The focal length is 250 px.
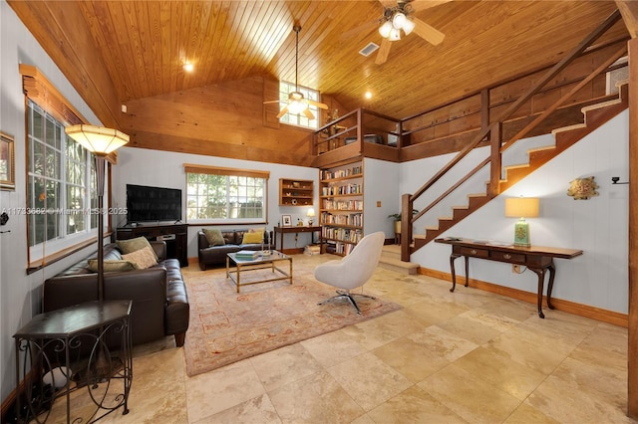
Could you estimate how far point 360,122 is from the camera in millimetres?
5348

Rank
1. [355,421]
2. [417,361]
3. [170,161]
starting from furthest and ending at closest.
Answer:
[170,161]
[417,361]
[355,421]

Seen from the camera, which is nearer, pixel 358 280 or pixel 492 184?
pixel 358 280

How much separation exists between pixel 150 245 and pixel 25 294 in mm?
2205

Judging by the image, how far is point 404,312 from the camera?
2943 millimetres

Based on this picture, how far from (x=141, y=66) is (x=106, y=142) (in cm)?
295

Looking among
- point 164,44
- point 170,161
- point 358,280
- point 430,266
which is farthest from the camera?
point 170,161

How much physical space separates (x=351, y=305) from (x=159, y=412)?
2.11 metres

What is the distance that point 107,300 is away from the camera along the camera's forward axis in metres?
1.86

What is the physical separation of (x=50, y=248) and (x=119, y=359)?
1.14m

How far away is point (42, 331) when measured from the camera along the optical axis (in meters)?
1.30

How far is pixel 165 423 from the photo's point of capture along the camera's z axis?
142cm

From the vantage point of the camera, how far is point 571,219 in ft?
9.80

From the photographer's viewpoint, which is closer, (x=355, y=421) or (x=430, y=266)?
(x=355, y=421)

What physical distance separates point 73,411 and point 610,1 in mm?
6888

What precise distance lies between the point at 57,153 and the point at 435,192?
5.74 meters

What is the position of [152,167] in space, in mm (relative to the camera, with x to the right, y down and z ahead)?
(-3397, -902, 5168)

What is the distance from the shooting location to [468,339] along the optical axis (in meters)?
2.33

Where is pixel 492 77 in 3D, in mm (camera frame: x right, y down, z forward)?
(3368, -2615, 4918)

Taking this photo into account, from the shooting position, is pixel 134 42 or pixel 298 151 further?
pixel 298 151

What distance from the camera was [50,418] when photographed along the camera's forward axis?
57.6 inches

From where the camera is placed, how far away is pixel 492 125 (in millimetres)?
3732

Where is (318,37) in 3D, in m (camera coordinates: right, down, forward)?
(-0.01, -3.30, 4.80)
